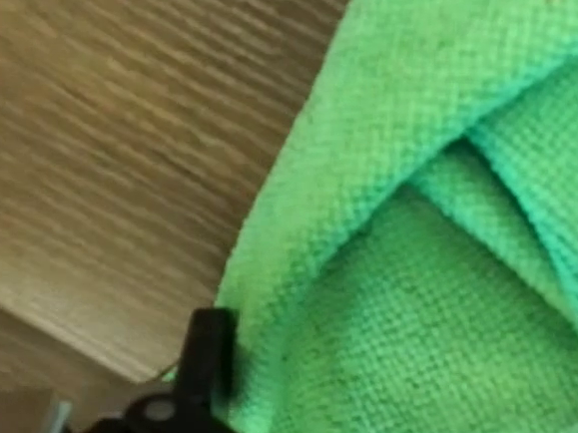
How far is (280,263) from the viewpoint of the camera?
5.38 inches

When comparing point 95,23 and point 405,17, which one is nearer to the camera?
point 405,17

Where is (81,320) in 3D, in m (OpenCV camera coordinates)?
(-0.051, 0.026, 0.179)

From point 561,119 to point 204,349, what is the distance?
0.076 m

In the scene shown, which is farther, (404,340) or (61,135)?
(61,135)

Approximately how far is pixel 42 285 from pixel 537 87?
0.121 metres

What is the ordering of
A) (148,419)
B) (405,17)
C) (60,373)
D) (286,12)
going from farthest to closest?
(60,373), (286,12), (405,17), (148,419)

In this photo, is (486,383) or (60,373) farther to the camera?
(60,373)

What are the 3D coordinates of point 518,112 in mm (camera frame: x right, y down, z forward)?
(41, -19, 131)

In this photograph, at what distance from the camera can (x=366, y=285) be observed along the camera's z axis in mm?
147

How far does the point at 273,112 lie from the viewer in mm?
158

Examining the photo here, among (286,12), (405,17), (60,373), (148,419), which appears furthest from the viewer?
(60,373)

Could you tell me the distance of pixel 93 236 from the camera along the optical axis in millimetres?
173

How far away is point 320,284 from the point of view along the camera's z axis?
150 millimetres

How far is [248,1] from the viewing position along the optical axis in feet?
0.502

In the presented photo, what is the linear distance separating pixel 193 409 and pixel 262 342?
0.033m

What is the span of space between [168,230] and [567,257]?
0.087m

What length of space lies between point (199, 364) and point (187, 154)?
0.055 m

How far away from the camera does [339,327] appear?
149 mm

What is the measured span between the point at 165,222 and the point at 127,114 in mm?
26

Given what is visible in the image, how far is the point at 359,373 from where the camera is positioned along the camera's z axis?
0.482 feet

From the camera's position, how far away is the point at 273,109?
0.158 m

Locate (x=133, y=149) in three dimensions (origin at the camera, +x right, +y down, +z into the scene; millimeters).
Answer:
(-35, -15, 166)
